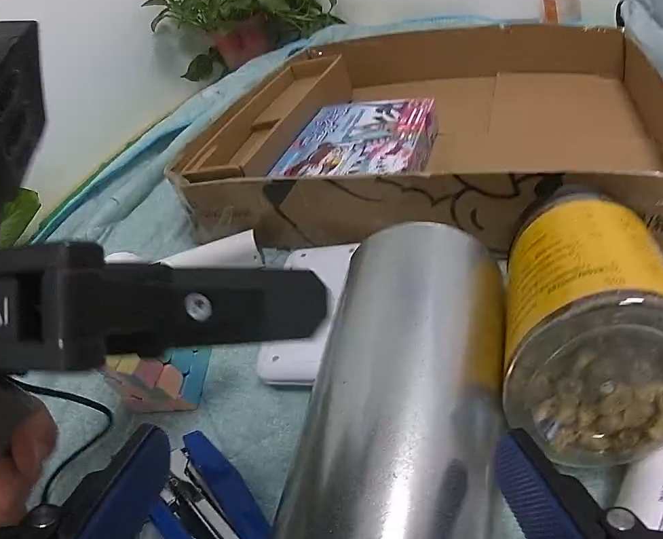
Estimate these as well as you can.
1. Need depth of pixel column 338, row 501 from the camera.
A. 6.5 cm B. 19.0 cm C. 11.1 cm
C
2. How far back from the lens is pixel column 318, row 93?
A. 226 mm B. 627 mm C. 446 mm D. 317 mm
C
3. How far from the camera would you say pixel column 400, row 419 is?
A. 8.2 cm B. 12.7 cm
B
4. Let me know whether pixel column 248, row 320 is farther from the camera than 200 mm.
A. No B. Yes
A
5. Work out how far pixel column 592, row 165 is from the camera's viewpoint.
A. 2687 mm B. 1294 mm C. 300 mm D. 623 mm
C
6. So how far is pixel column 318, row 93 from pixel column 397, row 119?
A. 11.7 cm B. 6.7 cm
A
